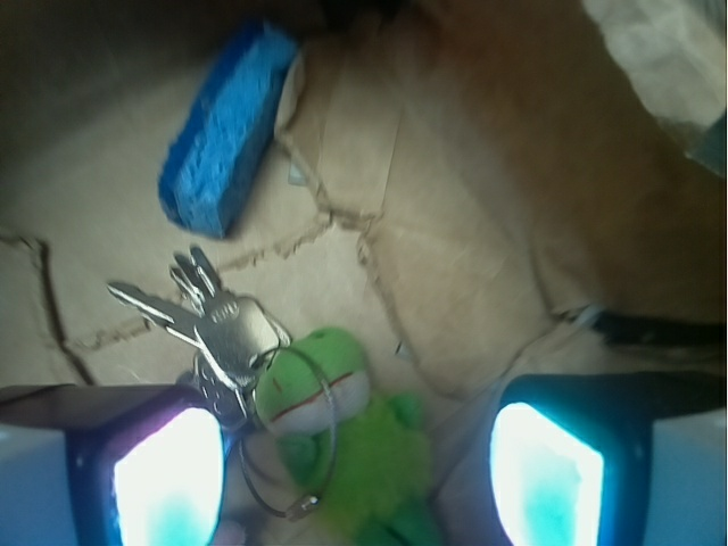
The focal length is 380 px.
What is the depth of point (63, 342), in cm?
12.0
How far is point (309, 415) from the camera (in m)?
0.104
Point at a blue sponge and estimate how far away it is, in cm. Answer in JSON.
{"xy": [222, 131], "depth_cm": 11.6}
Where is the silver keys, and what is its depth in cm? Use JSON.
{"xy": [216, 324], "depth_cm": 12.9}
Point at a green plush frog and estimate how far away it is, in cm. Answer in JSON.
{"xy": [341, 439], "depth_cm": 10.5}
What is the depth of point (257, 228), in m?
0.140
